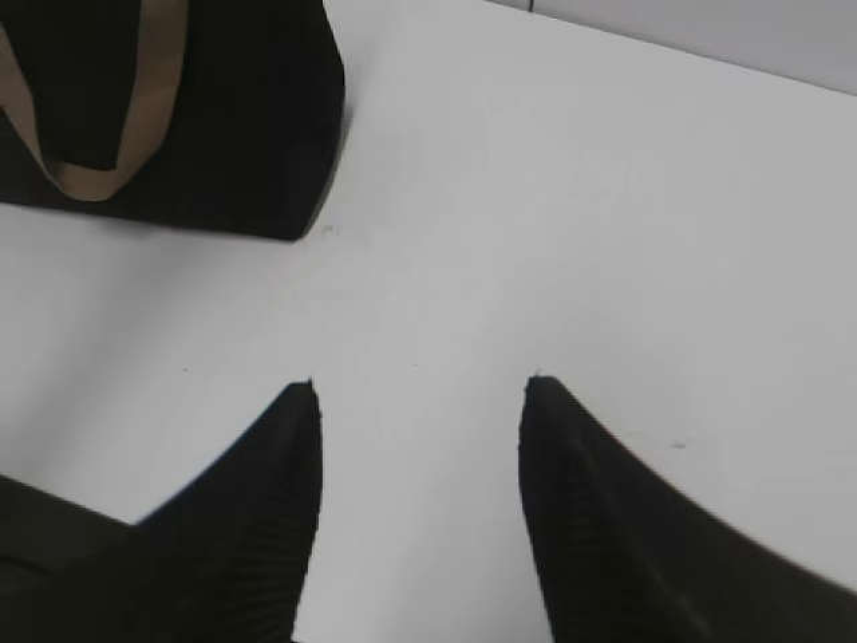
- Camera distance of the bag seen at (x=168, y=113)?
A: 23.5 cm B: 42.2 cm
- B
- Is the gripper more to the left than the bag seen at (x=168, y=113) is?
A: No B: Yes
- A
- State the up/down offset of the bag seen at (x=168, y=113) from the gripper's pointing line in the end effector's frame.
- 0.6 cm up
